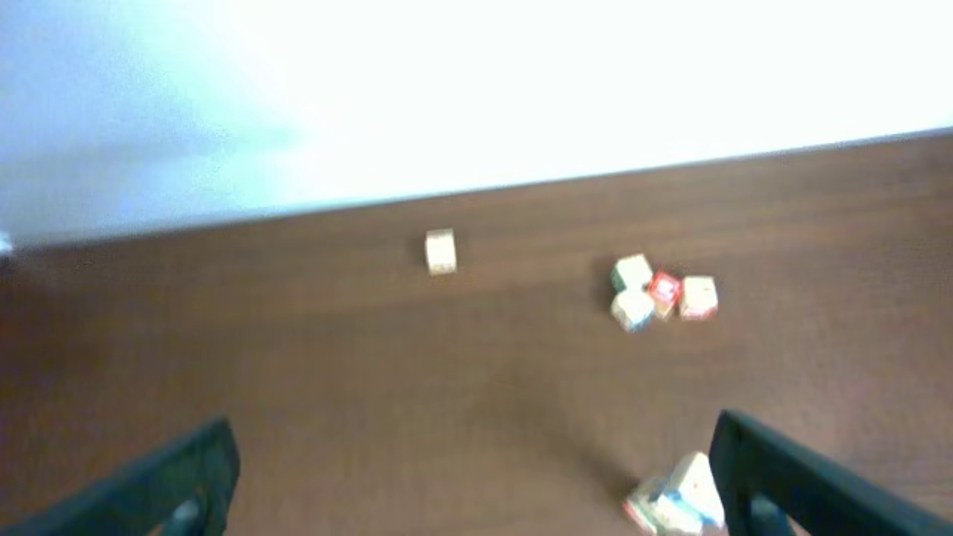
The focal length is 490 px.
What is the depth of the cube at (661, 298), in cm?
51.6
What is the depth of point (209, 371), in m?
0.521
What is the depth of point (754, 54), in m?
0.513
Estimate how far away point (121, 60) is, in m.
0.434
